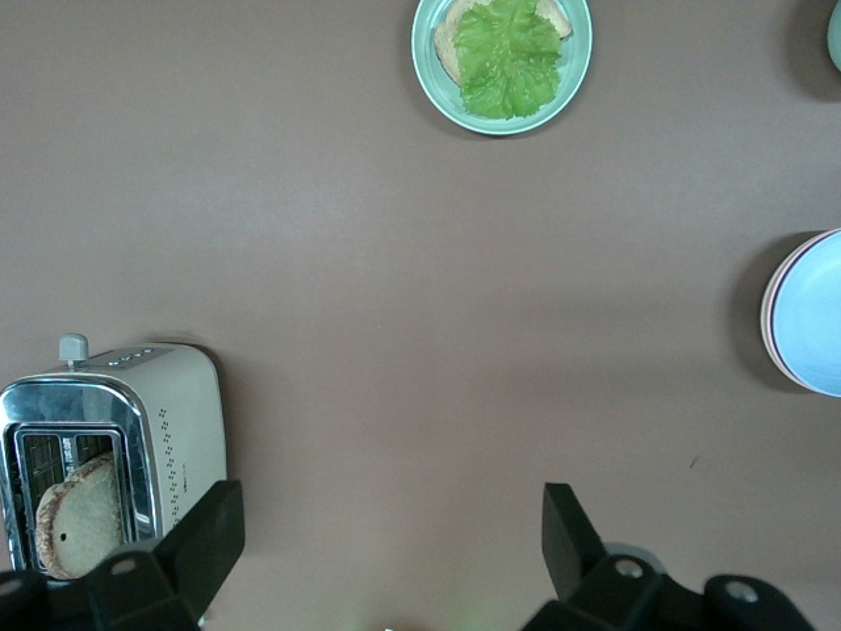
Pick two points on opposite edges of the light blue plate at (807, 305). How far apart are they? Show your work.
Physical size ≈ 15.6 cm
Edges: (806, 251), (806, 385)
Size in the image = 385 - 251 = 134 px
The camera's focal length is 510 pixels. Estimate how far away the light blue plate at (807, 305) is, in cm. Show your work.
Distance = focal length × physical size / size in the image = 510 × 15.6 / 134 = 59.4 cm
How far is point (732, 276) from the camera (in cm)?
61.3
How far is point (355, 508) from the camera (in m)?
0.665
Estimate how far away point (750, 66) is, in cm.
58.1
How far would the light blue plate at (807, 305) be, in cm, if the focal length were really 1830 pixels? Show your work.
Distance = focal length × physical size / size in the image = 1830 × 15.6 / 134 = 213.0 cm
